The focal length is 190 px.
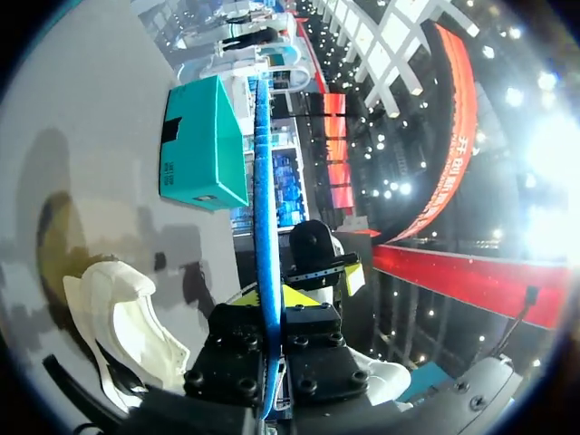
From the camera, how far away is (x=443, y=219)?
350.8 cm

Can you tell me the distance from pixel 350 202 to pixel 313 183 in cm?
142.9

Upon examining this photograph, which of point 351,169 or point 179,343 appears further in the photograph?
point 351,169

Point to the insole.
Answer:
(264, 208)

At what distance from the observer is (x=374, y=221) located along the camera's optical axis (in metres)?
5.887

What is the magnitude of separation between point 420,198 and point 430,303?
9.356ft

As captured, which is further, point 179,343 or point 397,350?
point 397,350

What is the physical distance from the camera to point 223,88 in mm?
419

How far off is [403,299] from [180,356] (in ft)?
21.172

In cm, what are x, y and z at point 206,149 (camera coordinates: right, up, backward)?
(-15.8, 13.9, -35.3)

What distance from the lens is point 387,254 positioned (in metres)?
4.826

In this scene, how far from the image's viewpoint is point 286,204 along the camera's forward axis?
6131mm

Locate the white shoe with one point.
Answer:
(128, 317)

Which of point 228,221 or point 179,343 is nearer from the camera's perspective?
point 179,343

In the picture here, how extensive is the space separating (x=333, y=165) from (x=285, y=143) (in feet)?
5.762

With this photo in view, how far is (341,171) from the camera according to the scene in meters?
6.164

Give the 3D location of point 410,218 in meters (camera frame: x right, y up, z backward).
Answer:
(3.449, -0.053, -4.383)

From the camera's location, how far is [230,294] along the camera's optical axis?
77.3cm

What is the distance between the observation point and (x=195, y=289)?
459 millimetres
